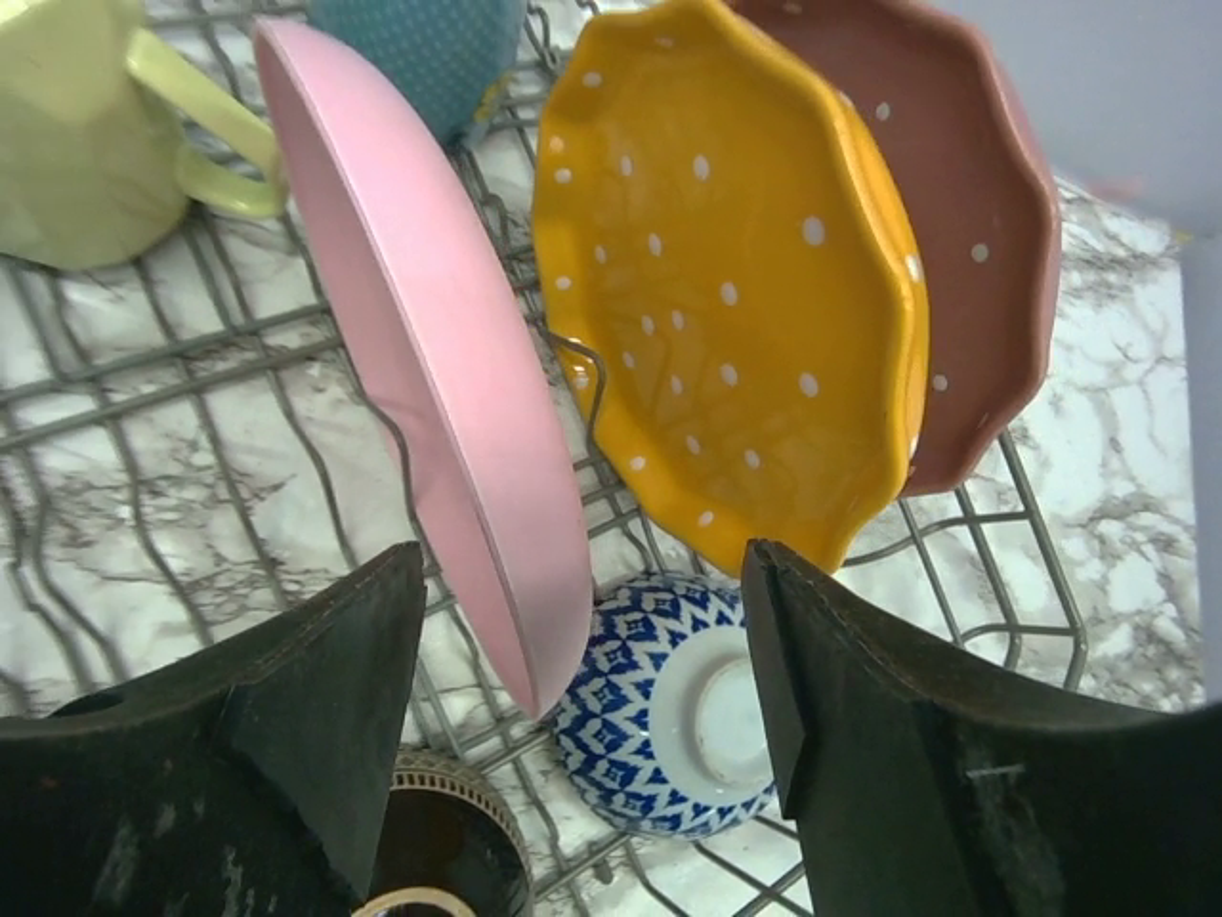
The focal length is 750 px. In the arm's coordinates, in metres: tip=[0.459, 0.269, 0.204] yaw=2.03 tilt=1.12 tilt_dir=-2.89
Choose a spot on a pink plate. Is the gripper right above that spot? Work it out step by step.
Pink plate: at (417, 287)
Where the gripper would land: (575, 564)
Gap right in the image: about -0.037 m
Gap up in the image: about 0.045 m
Image right, in the arm's axes = (cos(yaw), sin(yaw)) = (cos(2.03), sin(2.03)) = (-0.443, 0.896)
Image up, in the arm's axes = (-sin(yaw), cos(yaw)) = (-0.896, -0.443)
Move = gap right * image right + gap up * image up = -0.037 * (-0.443, 0.896) + 0.045 * (-0.896, -0.443) = (-0.024, -0.053) m
Goal = tip + move = (0.459, 0.269) + (-0.024, -0.053) = (0.435, 0.216) m
Distance to move = sqrt((-0.024)^2 + (-0.053)^2) = 0.058 m
Lined up (within 0.02 m)? 0.058 >= 0.02, so no
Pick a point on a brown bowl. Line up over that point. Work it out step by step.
Brown bowl: at (919, 71)
Where the gripper would land: (575, 564)
Gap right in the image: about 0.108 m
Gap up in the image: about 0.149 m
Image right, in the arm's axes = (cos(yaw), sin(yaw)) = (cos(2.03), sin(2.03)) = (-0.443, 0.896)
Image up, in the arm's axes = (-sin(yaw), cos(yaw)) = (-0.896, -0.443)
Move = gap right * image right + gap up * image up = 0.108 * (-0.443, 0.896) + 0.149 * (-0.896, -0.443) = (-0.181, 0.031) m
Goal = tip + move = (0.459, 0.269) + (-0.181, 0.031) = (0.278, 0.300) m
Distance to move = sqrt((-0.181)^2 + 0.031^2) = 0.184 m
Already lined up (within 0.02 m)? 0.184 >= 0.02, so no
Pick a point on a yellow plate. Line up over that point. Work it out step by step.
Yellow plate: at (728, 247)
Where the gripper would land: (575, 564)
Gap right in the image: about 0.067 m
Gap up in the image: about 0.106 m
Image right, in the arm's axes = (cos(yaw), sin(yaw)) = (cos(2.03), sin(2.03)) = (-0.443, 0.896)
Image up, in the arm's axes = (-sin(yaw), cos(yaw)) = (-0.896, -0.443)
Move = gap right * image right + gap up * image up = 0.067 * (-0.443, 0.896) + 0.106 * (-0.896, -0.443) = (-0.125, 0.013) m
Goal = tip + move = (0.459, 0.269) + (-0.125, 0.013) = (0.334, 0.282) m
Distance to move = sqrt((-0.125)^2 + 0.013^2) = 0.126 m
Already lined up (within 0.02 m)? 0.126 >= 0.02, so no
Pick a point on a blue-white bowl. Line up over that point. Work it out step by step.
Blue-white bowl: at (655, 725)
Where the gripper would land: (575, 564)
Gap right in the image: about 0.074 m
Gap up in the image: about -0.051 m
Image right, in the arm's axes = (cos(yaw), sin(yaw)) = (cos(2.03), sin(2.03)) = (-0.443, 0.896)
Image up, in the arm's axes = (-sin(yaw), cos(yaw)) = (-0.896, -0.443)
Move = gap right * image right + gap up * image up = 0.074 * (-0.443, 0.896) + (-0.051) * (-0.896, -0.443) = (0.013, 0.089) m
Goal = tip + move = (0.459, 0.269) + (0.013, 0.089) = (0.472, 0.358) m
Distance to move = sqrt(0.013^2 + 0.089^2) = 0.090 m
Already lined up (within 0.02 m)? 0.090 >= 0.02, so no
